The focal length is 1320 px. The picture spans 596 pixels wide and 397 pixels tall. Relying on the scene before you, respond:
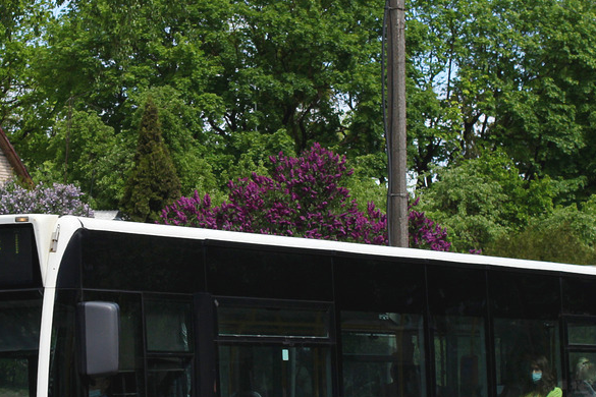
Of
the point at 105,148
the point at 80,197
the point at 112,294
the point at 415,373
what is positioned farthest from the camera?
the point at 105,148

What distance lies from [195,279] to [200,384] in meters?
0.70

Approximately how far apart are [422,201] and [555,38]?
12796 mm

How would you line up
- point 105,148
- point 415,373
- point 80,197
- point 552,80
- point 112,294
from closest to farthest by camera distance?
point 112,294 → point 415,373 → point 80,197 → point 105,148 → point 552,80

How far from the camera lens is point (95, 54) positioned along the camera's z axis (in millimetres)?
49221

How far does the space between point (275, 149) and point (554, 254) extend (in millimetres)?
19316

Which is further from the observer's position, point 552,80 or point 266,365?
point 552,80

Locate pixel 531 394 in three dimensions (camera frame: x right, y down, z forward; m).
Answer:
(2.12, 1.79, 12.16)

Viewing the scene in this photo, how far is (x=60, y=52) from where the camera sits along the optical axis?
49318 millimetres

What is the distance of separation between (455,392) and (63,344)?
175 inches

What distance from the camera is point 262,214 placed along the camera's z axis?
78.8 feet

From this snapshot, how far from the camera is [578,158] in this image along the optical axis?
55792 mm

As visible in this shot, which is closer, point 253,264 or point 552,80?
point 253,264

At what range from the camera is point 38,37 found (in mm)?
57523

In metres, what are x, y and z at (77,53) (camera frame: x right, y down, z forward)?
(-8.14, -5.38, 48.96)

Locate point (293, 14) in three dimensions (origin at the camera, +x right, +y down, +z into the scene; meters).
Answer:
(-0.17, -6.89, 50.36)

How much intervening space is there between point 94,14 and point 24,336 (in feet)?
69.2

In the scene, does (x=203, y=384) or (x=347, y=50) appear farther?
(x=347, y=50)

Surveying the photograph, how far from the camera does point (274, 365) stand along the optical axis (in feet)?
30.6

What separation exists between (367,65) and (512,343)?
3843 cm

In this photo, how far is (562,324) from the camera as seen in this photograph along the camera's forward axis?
12.7m

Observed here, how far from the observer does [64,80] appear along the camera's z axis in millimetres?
49825

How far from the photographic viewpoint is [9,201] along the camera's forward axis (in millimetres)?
29702
